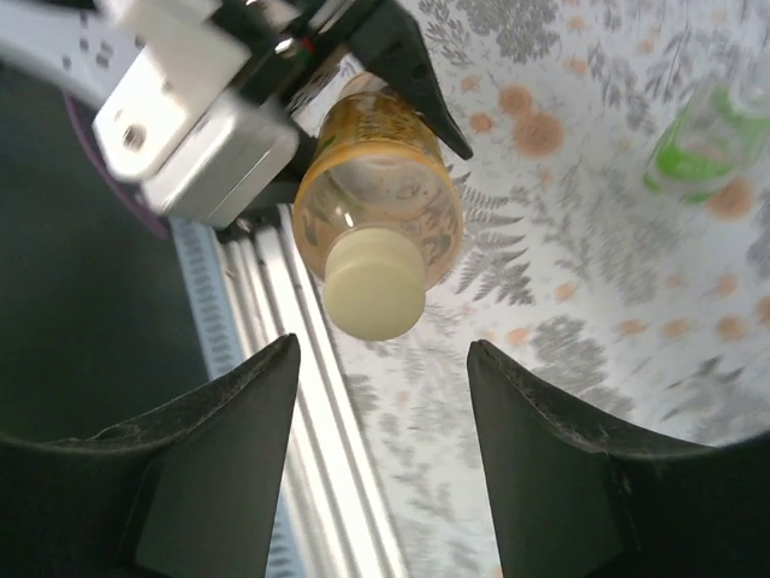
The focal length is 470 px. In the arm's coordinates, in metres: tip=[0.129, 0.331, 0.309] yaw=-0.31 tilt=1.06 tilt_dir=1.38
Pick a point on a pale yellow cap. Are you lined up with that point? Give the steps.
Pale yellow cap: pixel (377, 284)
Spot straight below the gripper: (381, 348)
Offset right in the image ≈ 0.001 m
Offset up in the image ≈ 0.018 m
Image right, in the arm's axes = (cos(yaw), sin(yaw)) = (cos(-0.31), sin(-0.31)) = (0.952, -0.305)
Image up, in the arm's axes = (-sin(yaw), cos(yaw)) = (0.305, 0.952)
Move = offset right * image right + offset up * image up = 0.001 * (0.952, -0.305) + 0.018 * (0.305, 0.952) = (0.006, 0.017) m
New position = tip + move = (0.129, 0.331) + (0.006, 0.017) = (0.135, 0.348) m
Distance to move = sqrt(0.006^2 + 0.017^2) = 0.018 m
Lined up (within 0.02 m)? 0.018 < 0.02, so yes
